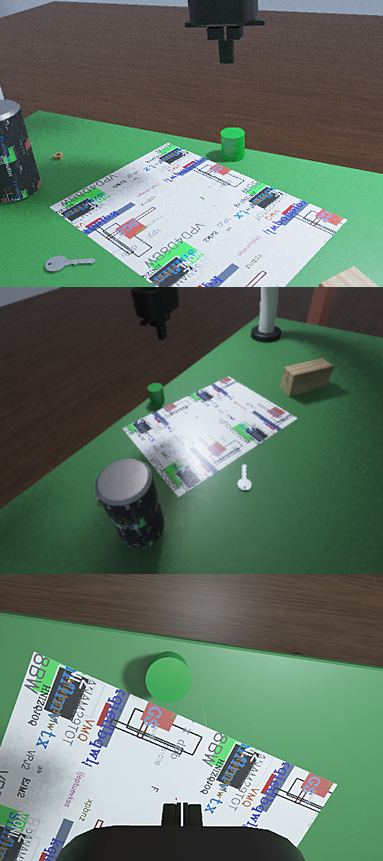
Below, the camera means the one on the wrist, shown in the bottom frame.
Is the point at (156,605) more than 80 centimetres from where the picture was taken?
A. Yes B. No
A
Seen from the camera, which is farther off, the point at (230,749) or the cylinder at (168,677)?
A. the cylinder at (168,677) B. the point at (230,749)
B
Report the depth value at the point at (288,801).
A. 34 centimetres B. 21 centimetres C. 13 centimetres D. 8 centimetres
A
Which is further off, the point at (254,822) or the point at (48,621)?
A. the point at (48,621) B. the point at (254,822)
B
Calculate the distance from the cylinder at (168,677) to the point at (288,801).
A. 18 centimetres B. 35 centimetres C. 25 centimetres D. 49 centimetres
A
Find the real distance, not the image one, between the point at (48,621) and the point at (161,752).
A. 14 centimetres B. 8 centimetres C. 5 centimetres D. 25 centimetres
A
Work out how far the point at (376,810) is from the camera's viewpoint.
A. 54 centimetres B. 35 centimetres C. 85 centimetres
B
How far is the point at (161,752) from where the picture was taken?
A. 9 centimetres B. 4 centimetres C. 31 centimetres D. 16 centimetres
C
